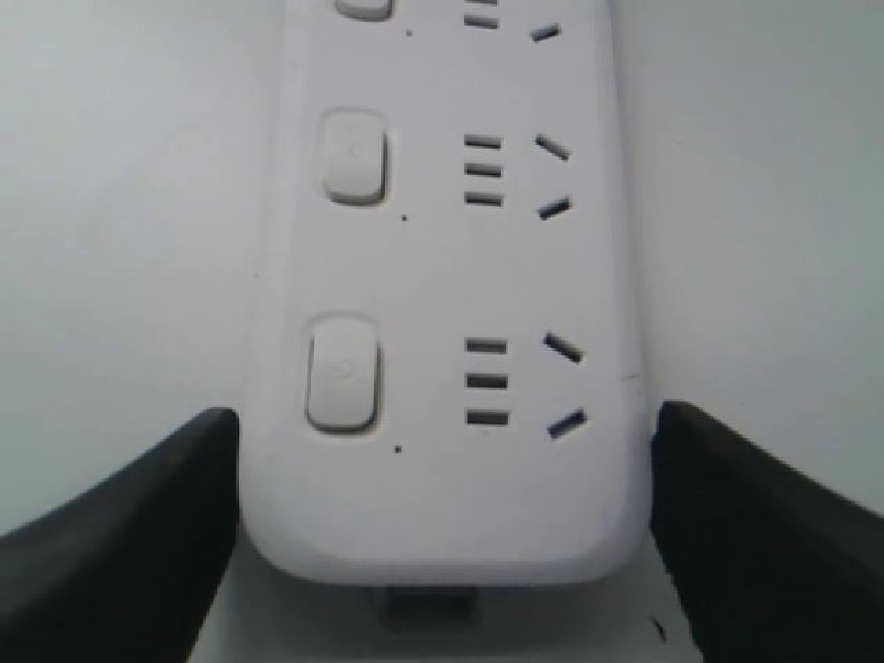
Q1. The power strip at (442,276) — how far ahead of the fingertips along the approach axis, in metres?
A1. ~0.017 m

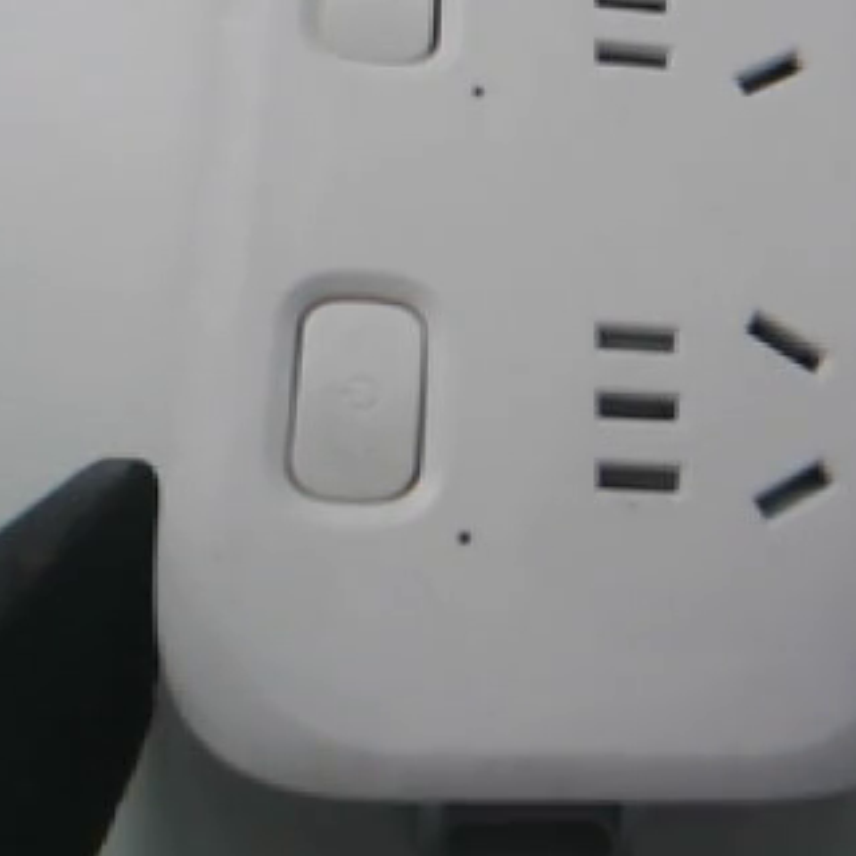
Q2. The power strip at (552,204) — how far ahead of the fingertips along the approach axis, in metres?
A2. ~0.017 m

